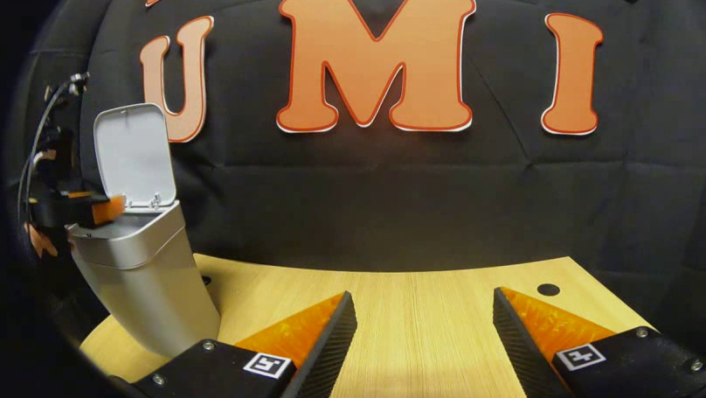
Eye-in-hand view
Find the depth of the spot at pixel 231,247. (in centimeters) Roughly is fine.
Looks like 75 centimeters.
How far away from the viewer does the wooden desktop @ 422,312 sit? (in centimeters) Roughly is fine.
I'd estimate 57 centimeters.
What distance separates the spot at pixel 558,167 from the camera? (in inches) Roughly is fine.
Around 22 inches.
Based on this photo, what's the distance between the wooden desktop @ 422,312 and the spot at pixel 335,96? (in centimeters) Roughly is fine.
roughly 55 centimeters
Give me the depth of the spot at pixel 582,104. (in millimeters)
Close to 485 millimeters.
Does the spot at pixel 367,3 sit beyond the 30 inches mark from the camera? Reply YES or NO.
NO
